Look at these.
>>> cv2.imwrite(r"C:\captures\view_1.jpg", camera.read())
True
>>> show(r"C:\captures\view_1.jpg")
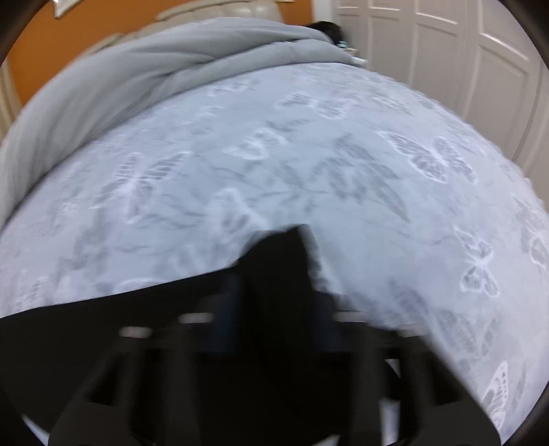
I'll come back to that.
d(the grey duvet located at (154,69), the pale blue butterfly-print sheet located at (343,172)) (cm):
55
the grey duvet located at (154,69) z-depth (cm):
37
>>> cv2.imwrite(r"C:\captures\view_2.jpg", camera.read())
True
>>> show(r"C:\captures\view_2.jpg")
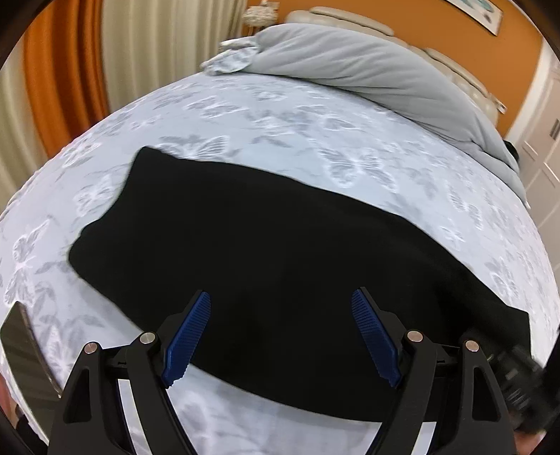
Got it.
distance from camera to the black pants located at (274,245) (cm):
19
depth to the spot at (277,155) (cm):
32
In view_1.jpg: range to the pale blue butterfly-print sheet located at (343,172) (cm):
18
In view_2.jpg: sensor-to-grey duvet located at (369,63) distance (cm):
54
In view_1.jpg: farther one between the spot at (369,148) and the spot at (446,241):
spot at (369,148)
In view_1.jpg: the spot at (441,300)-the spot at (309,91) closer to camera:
spot at (441,300)
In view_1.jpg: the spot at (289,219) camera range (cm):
16
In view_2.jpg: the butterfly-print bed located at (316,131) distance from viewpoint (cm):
40
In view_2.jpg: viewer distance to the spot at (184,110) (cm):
39
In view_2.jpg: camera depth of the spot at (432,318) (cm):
17
